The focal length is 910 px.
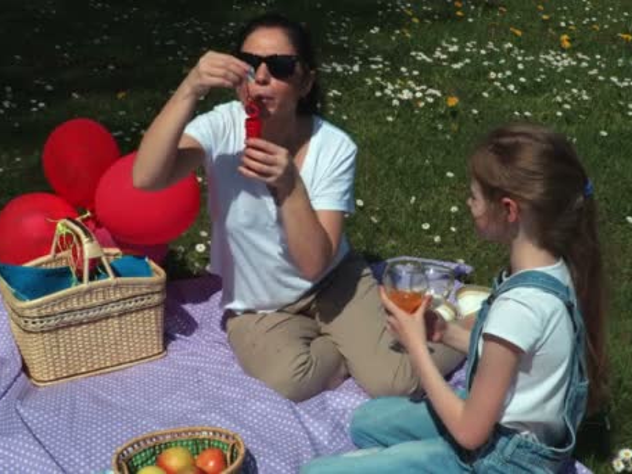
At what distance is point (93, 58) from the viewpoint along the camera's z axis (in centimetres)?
764

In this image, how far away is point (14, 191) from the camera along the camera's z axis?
529 centimetres

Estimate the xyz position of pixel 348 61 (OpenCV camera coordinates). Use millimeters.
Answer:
(281, -1514, 7907)

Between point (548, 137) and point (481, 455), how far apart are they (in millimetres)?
941

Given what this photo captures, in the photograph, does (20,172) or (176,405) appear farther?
(20,172)

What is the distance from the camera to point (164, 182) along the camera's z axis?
3363 millimetres

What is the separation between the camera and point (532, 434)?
2675 millimetres

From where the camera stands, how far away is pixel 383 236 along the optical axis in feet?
16.7

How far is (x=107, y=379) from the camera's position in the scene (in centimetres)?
368

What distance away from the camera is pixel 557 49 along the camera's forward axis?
8785mm

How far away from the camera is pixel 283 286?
12.2ft

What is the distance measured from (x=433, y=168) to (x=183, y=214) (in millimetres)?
2455

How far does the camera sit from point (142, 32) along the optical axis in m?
8.43

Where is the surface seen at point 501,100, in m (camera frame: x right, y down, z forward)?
(1.44, -1.06, 7.16)

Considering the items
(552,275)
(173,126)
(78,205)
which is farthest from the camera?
(78,205)

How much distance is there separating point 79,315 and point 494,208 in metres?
1.75

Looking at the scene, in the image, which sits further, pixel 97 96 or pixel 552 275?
pixel 97 96

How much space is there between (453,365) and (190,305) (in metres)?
1.26

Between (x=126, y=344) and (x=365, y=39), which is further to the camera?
(x=365, y=39)

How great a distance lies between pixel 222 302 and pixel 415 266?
140 centimetres

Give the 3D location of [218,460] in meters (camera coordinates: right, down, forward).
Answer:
(-0.31, 0.70, 2.85)

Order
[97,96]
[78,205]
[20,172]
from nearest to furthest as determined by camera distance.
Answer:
[78,205] < [20,172] < [97,96]

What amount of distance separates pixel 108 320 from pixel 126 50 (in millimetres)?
4768
